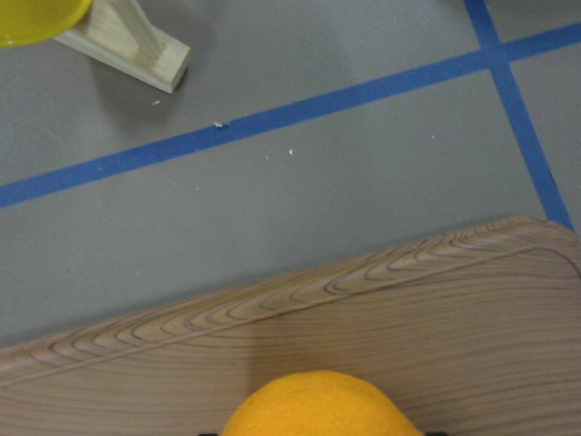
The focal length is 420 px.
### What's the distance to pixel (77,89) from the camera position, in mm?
198 mm

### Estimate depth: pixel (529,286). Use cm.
17.6 cm

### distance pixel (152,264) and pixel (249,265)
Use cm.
4.3 cm

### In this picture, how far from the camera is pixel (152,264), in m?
0.187 m

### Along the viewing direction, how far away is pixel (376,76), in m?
0.200 m

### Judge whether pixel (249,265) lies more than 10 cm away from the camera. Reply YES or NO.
YES

